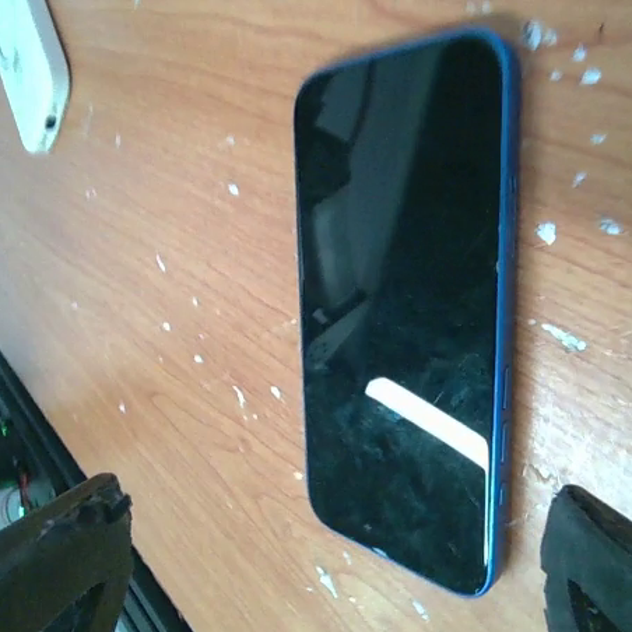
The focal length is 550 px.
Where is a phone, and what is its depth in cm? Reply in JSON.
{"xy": [408, 129], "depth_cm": 13.9}
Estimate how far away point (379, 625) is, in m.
0.192
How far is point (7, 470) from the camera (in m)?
0.476
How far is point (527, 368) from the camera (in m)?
0.135
